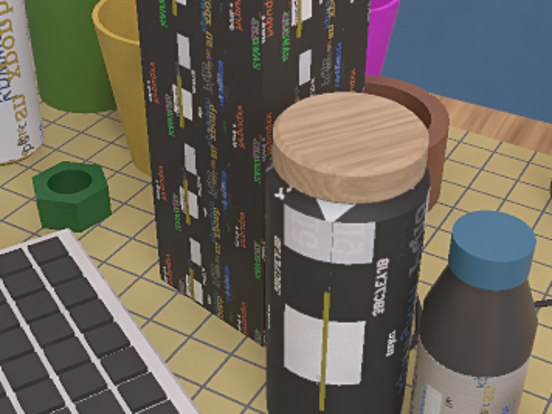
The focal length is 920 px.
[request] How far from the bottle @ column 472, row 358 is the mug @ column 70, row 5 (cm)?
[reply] The distance is about 36.8 cm.
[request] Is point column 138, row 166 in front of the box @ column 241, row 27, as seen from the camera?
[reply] No
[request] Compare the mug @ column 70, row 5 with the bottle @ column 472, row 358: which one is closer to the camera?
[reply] The bottle is nearer the lens.
